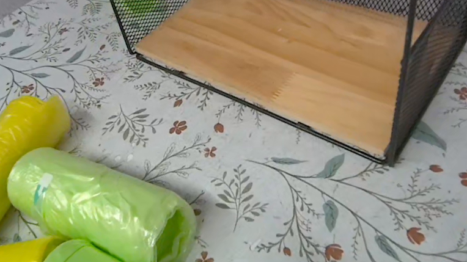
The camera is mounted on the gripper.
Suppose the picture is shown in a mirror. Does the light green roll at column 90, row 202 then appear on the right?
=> yes
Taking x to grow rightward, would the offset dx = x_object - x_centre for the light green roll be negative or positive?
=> negative
